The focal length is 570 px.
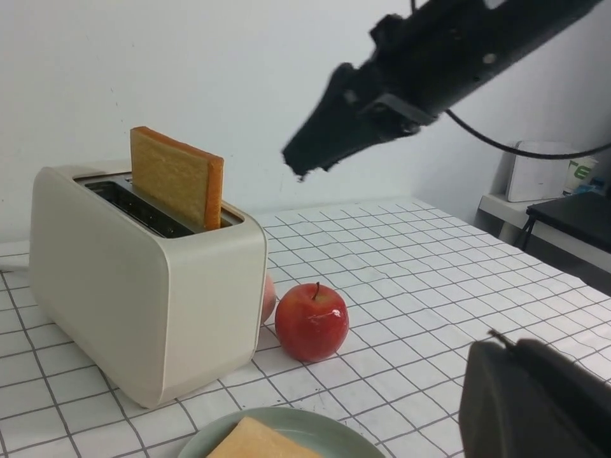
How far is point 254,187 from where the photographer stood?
933 millimetres

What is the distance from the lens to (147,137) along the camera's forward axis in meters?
0.518

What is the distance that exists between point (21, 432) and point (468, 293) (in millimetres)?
612

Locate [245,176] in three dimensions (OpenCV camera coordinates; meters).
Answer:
(-0.096, -0.084, 0.911)

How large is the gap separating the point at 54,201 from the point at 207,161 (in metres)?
0.160

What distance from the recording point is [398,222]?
1063 millimetres

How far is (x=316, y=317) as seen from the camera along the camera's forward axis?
583 millimetres

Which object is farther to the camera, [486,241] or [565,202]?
[565,202]

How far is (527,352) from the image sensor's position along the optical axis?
0.357 feet

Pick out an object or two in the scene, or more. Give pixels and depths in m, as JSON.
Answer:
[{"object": "dark laptop", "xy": [603, 222], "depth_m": 1.281}]

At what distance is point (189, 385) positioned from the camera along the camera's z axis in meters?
0.499

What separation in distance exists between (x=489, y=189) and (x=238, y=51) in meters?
0.762

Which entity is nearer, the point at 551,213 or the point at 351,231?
the point at 351,231

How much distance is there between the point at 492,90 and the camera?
1.178 metres

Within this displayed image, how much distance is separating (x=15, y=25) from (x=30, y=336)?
34.7 cm

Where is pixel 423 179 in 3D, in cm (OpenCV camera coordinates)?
(24.2, -10.2, 119.1)

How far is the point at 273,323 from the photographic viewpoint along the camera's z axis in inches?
26.10

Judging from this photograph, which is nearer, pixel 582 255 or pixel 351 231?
pixel 351 231
